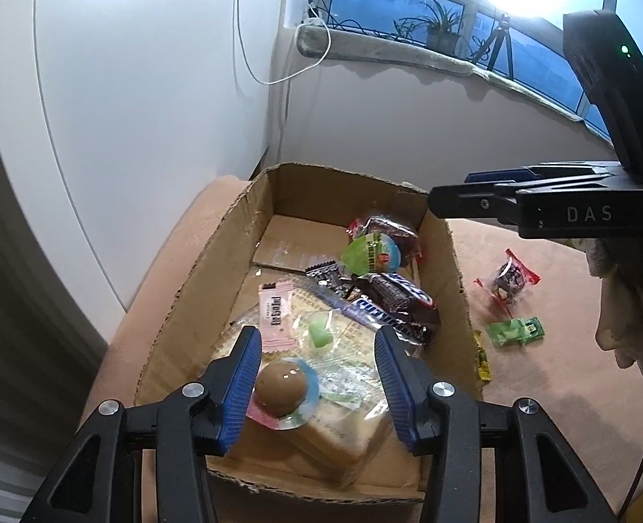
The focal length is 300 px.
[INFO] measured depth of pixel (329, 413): 0.142 metres.
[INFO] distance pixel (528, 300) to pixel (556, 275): 0.103 metres.
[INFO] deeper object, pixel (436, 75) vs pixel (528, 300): Pixel (436, 75).
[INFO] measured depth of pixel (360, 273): 0.252 metres.
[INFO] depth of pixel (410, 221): 0.291 metres.
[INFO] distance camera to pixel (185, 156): 0.298 metres.
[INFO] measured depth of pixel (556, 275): 0.319 metres.
